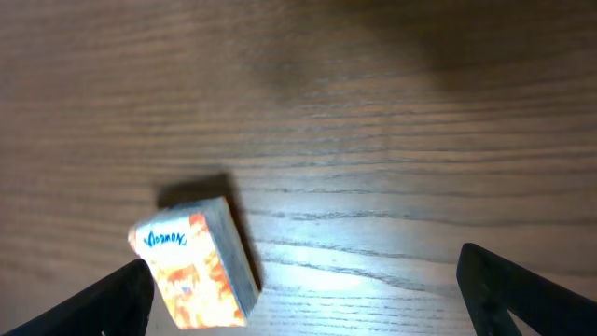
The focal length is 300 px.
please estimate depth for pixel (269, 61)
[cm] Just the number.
15.9

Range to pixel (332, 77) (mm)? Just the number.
156

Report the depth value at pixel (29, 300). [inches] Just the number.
9.5

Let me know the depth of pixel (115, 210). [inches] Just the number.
8.0

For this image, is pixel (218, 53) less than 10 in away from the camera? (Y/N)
Y

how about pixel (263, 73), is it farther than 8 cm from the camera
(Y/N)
Y

